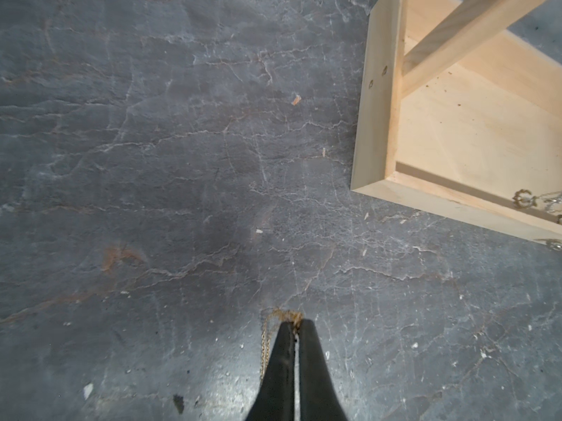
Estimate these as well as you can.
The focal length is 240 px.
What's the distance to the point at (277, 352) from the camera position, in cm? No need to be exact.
8 cm
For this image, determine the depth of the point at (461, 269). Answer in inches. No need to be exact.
8 in
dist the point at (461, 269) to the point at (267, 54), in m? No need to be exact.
0.22 m
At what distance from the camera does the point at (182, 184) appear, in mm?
139 mm
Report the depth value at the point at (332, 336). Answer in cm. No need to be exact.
15 cm
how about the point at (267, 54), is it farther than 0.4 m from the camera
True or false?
false
